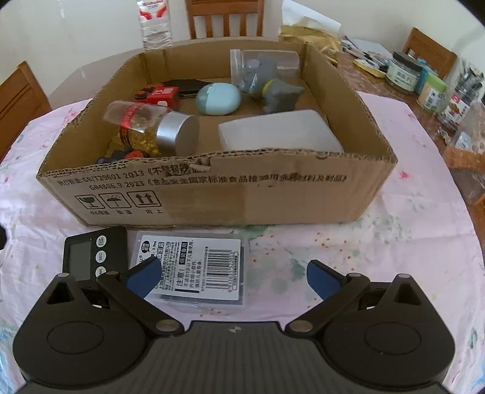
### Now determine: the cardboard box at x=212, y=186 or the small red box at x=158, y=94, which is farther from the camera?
Farther: the small red box

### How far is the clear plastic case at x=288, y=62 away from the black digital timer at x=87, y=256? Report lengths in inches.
Approximately 12.1 inches.

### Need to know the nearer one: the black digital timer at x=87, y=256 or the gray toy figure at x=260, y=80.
I'd say the black digital timer.

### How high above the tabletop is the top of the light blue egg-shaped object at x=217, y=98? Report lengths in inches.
It reaches 1.4 inches.

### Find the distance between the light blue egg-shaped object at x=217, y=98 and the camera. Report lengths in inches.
8.6 inches, roughly.

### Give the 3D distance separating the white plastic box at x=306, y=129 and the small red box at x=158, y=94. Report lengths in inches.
Just about 6.3 inches.

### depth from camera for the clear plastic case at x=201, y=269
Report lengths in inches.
6.0 inches from the camera.

